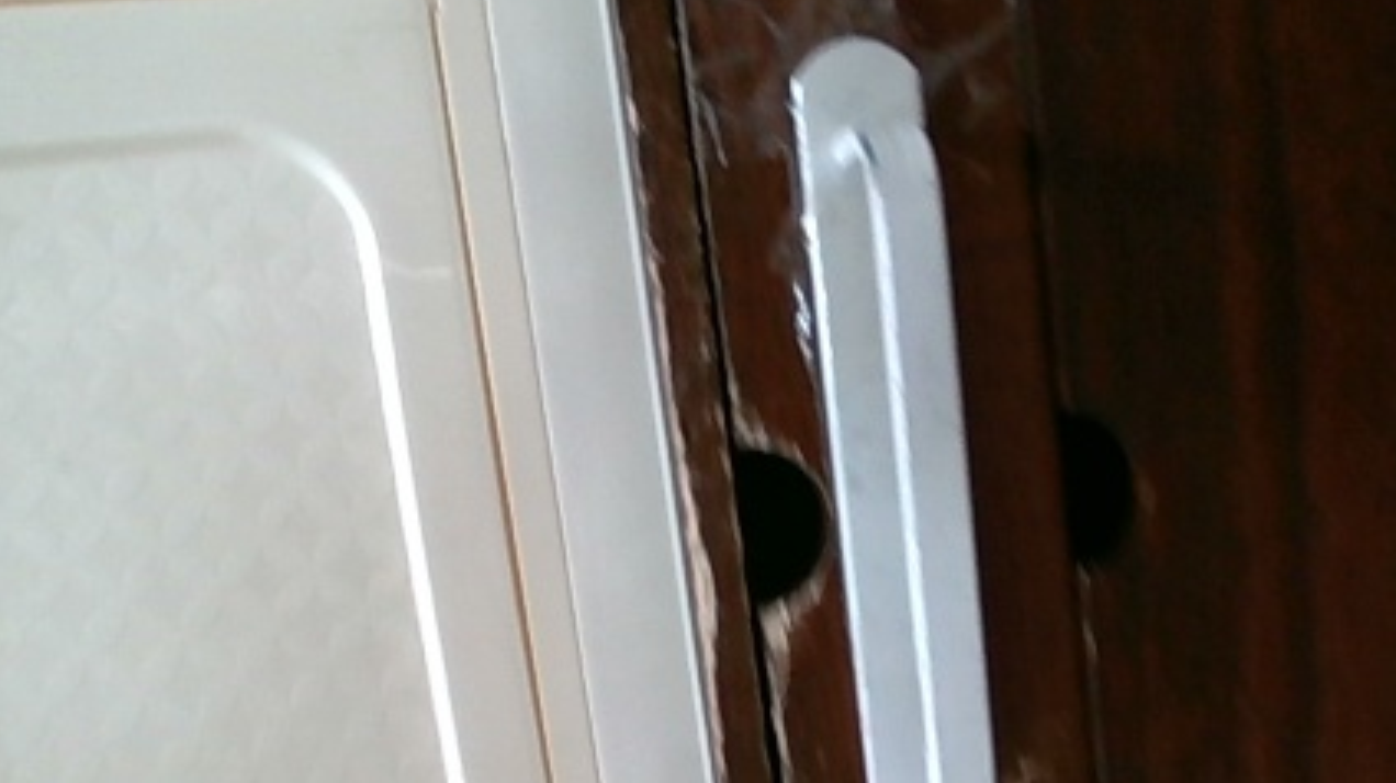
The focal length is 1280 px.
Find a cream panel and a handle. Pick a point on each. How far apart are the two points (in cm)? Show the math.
Cream panel: pixel (143, 564), depth ≈ 29.2 cm
Handle: pixel (897, 495), depth ≈ 29.7 cm
Difference across the image ≈ 17.4 cm
Depth difference = 29.7 - 29.2 = 0.5 cm
Straight-line distance = √(difference across the image² + depth difference²) = √(17.4² + 0.5²) = 17.4 cm
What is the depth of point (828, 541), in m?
0.307
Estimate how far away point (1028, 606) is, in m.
0.318
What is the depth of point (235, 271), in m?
0.289
